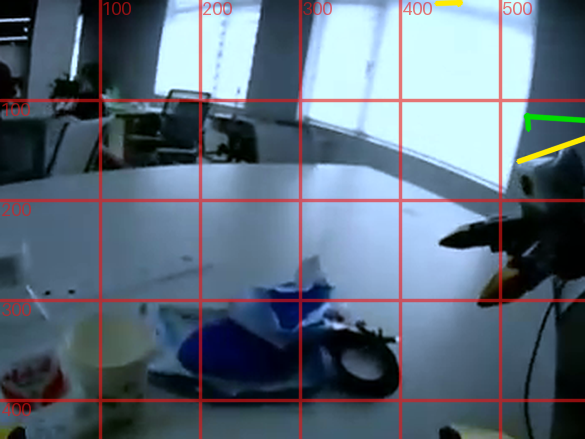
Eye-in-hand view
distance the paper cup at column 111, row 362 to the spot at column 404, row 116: 257 centimetres
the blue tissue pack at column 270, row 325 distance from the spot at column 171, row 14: 485 centimetres
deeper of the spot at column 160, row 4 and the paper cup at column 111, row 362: the spot at column 160, row 4
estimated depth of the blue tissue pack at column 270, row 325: 37 centimetres
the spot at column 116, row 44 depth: 456 centimetres
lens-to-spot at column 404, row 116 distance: 244 centimetres
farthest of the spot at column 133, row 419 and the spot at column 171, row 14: the spot at column 171, row 14
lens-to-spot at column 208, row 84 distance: 378 centimetres
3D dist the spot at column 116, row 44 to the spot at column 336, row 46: 375 centimetres
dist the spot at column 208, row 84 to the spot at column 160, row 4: 162 centimetres
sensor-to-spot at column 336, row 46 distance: 274 centimetres
